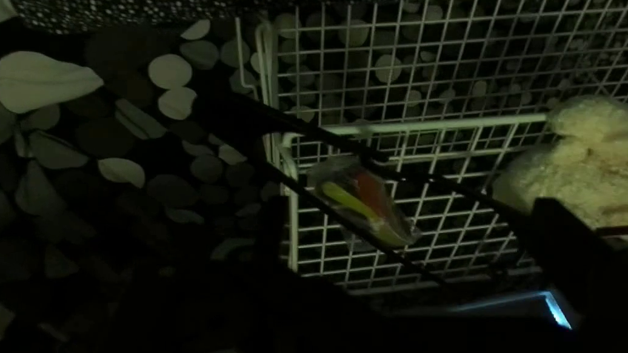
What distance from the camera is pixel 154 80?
619 millimetres

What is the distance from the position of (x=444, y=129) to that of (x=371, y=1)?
0.18 meters

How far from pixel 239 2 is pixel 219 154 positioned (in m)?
0.40

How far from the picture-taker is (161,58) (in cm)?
59.7

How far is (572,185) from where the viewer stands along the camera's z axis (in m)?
0.30

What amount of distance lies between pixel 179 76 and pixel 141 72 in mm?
51

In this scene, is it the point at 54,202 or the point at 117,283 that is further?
the point at 117,283

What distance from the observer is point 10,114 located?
550 millimetres

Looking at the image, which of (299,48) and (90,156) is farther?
(90,156)

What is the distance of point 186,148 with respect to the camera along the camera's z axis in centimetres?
73.9

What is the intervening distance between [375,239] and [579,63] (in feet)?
2.00

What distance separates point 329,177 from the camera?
31.4 centimetres

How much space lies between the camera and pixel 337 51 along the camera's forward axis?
65.3 centimetres

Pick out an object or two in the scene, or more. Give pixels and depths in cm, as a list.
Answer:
- pale fluffy toy (601, 151): 30.7 cm
- sunglasses (351, 192): 31.0 cm

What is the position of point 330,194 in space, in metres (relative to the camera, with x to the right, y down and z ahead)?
(0.012, 0.013, 0.320)

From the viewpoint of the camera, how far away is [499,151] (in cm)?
34.1

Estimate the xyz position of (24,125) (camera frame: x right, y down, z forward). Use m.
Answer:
(-0.424, -0.075, 0.660)
